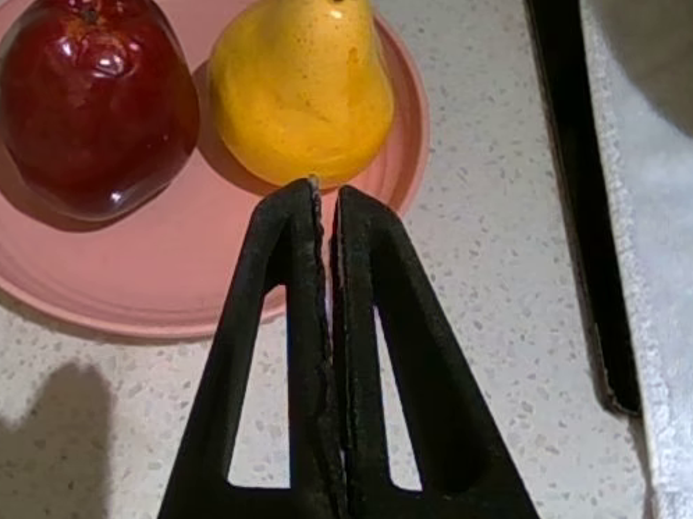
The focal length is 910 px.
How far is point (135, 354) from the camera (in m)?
0.313
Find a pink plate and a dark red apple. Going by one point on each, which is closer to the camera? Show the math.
Pink plate: pixel (128, 277), depth: about 32.3 cm
Dark red apple: pixel (91, 80), depth: about 27.8 cm
Comparison: 27.8 < 32.3
Closer: dark red apple
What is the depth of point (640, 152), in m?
0.363
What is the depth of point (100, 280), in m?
0.322
